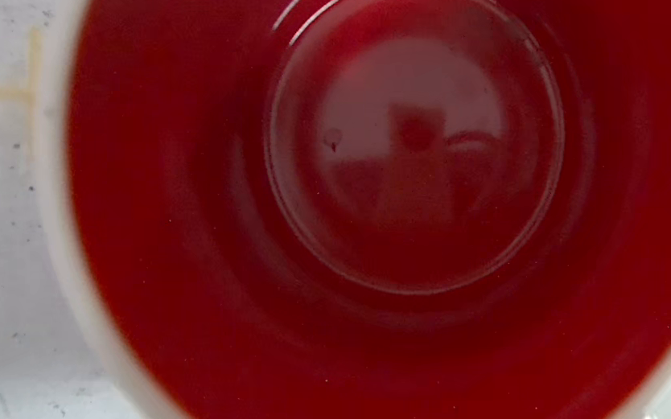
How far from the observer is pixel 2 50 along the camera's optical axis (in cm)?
15.9

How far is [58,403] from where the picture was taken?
0.167m

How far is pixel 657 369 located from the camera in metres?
0.060

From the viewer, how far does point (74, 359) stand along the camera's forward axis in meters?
0.166

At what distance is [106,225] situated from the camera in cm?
7.5

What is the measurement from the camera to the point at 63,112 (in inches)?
2.67

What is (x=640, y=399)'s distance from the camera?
6.0 centimetres

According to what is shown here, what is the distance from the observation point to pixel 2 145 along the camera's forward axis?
162 mm

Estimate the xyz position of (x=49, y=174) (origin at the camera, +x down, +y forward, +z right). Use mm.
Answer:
(-4, 68, -30)

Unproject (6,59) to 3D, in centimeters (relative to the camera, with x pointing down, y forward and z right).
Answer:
(-3.7, 15.9, -8.0)

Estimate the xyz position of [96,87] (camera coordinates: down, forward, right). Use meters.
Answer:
(-0.014, 0.072, -0.027)

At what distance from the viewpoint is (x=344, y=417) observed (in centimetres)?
8.2
